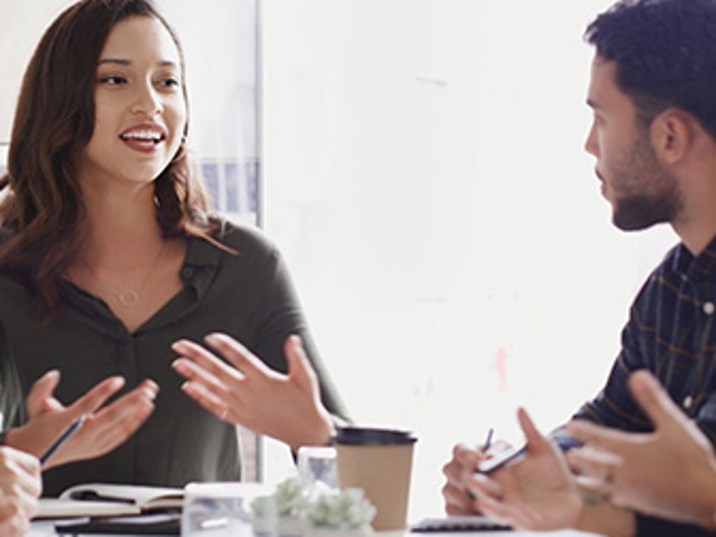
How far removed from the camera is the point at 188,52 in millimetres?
4198

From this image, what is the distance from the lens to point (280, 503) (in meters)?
1.88

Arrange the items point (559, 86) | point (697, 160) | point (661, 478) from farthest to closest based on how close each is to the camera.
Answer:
point (559, 86), point (697, 160), point (661, 478)

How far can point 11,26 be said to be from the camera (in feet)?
11.3

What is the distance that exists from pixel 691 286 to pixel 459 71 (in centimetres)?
191

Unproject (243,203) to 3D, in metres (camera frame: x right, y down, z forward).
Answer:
(-0.30, -0.17, 4.51)

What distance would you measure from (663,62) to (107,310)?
100cm

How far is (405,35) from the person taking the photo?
449cm

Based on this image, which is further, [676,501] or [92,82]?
[92,82]

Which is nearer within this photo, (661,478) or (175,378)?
(661,478)

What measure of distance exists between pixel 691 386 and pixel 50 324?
1.07 metres

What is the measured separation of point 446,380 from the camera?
179 inches

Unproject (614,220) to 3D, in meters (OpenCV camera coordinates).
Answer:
(0.41, -0.08, 2.81)

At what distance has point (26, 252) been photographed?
2.98 meters

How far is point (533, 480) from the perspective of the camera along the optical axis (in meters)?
1.86

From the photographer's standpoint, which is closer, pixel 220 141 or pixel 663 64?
pixel 663 64

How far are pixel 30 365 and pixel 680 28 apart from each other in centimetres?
121

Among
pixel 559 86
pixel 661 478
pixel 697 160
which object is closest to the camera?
pixel 661 478

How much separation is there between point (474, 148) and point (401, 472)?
8.14ft

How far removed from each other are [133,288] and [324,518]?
132cm

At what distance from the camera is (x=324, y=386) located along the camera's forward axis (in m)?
2.90

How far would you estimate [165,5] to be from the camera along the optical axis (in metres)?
3.81

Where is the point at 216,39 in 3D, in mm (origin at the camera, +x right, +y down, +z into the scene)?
(-369, -599, 4442)
